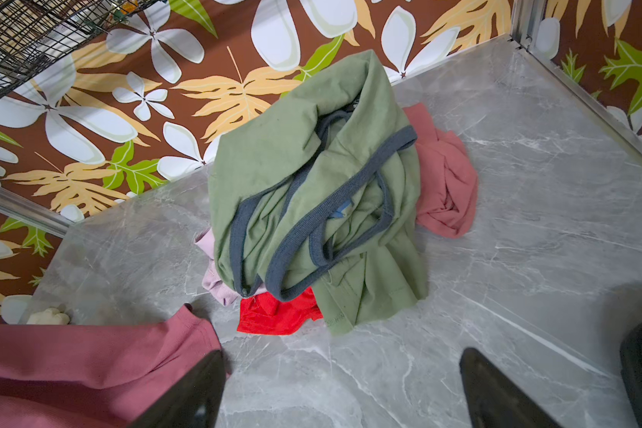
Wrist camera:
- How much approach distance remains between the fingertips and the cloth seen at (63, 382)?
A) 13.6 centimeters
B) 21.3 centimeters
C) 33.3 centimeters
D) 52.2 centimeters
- A) 13.6 centimeters
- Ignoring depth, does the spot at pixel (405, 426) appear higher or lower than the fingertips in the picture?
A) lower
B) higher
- A) lower
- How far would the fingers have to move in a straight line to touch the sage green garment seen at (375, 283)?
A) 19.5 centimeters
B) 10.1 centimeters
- A) 19.5 centimeters
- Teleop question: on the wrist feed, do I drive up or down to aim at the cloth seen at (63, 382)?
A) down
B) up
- A) down
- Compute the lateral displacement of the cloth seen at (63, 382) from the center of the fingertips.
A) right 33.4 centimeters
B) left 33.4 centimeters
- B) left 33.4 centimeters
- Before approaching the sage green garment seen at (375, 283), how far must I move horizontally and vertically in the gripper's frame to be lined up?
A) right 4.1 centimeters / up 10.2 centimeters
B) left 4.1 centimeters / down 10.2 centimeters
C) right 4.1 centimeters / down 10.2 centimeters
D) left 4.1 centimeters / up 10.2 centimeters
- C) right 4.1 centimeters / down 10.2 centimeters
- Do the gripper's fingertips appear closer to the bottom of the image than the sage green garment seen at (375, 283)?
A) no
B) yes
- B) yes
